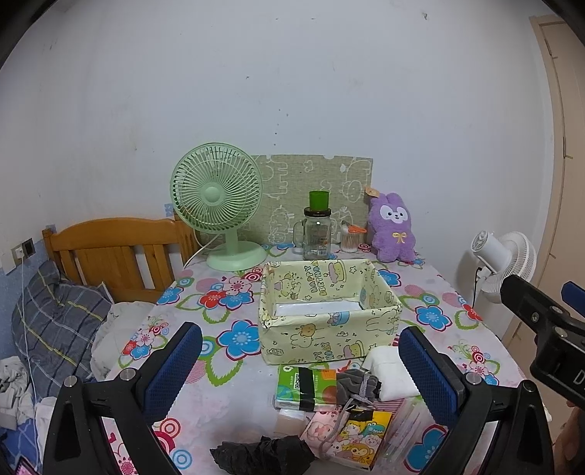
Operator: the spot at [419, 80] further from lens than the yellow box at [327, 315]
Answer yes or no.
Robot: Yes.
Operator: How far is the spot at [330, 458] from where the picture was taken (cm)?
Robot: Depth: 15.8 cm.
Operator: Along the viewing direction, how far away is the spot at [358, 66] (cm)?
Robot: It's roughly 57.7 cm from the lens.
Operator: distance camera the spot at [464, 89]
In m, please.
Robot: 0.572 m.
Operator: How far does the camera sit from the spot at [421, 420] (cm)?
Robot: It's 19.6 cm away.
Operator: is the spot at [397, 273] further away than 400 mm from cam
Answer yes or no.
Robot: Yes.
